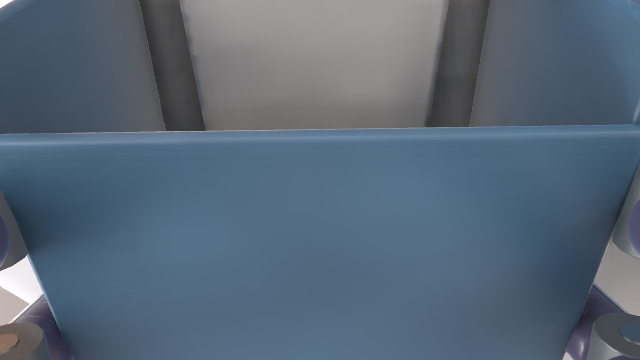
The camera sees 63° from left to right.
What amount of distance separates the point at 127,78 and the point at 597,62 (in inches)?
5.74

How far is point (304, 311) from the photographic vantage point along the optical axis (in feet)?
0.445

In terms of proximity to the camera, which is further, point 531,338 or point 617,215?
point 531,338

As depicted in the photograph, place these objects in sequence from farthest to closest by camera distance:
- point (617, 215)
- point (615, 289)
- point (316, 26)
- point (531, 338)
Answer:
point (615, 289)
point (316, 26)
point (531, 338)
point (617, 215)

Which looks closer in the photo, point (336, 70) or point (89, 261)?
point (89, 261)

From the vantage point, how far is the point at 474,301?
0.440ft

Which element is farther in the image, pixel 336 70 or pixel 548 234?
pixel 336 70

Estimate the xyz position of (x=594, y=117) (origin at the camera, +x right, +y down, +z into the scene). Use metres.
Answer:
(0.065, -0.015, 0.123)

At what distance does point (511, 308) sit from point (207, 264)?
79 millimetres

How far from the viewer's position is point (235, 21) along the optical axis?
0.576 ft

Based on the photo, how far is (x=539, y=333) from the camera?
5.56 inches

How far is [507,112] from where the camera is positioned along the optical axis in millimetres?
180

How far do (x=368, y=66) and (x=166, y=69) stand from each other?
8.4 cm

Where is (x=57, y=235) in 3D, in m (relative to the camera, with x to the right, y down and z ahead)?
(-0.061, 0.013, 0.121)

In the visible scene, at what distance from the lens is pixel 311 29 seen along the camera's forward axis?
0.178 m

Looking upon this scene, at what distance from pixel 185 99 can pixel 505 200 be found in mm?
149

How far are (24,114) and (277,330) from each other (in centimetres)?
8.1

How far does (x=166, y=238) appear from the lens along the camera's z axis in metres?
0.121

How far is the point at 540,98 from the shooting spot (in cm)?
15.3

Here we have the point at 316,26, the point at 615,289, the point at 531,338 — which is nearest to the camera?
the point at 531,338

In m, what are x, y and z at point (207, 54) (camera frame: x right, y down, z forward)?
(-0.040, -0.044, 0.184)

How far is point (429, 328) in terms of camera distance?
0.458 feet

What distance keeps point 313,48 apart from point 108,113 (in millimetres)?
72
